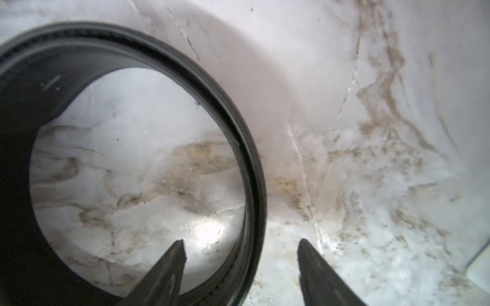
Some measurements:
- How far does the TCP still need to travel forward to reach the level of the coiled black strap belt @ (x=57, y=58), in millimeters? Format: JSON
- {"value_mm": 33}
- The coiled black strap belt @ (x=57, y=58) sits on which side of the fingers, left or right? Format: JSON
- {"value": "left"}
